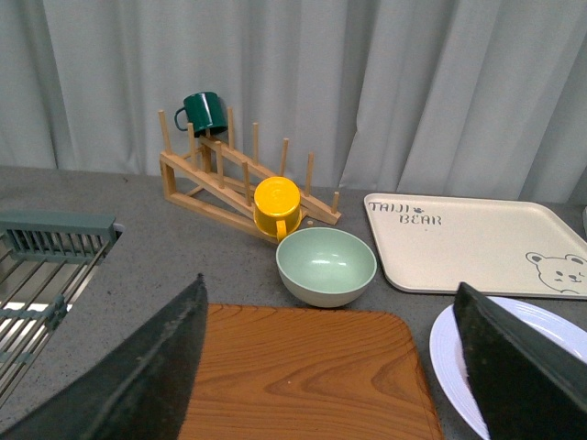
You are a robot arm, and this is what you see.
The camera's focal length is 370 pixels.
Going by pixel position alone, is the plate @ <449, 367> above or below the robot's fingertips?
Below.
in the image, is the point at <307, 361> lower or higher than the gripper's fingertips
Lower.
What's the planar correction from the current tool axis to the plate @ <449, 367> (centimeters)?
Right by 16.2cm, down by 26.7cm.
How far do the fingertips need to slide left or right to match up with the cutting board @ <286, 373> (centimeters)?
Left by 1.7cm.
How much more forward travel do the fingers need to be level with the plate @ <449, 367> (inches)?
About 7.4in.
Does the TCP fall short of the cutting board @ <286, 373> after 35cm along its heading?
No.
